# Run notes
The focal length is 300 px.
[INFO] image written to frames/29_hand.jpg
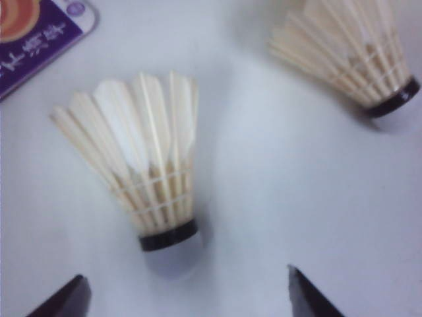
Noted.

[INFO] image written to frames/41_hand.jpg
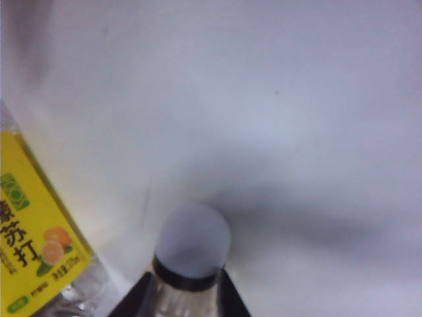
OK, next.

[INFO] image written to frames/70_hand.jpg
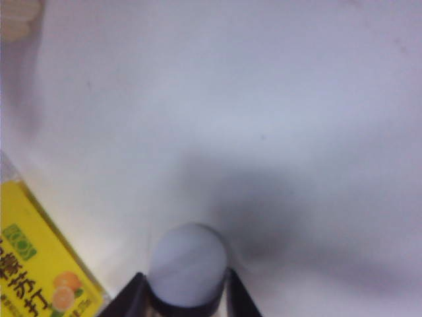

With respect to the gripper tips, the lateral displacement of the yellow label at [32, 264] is 81 millimeters left.
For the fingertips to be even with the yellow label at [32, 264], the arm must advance 38 millimeters.
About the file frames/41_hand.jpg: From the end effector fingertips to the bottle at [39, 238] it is 94 millimeters.
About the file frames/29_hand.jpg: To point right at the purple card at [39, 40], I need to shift 92 millimeters left and 56 millimeters up.
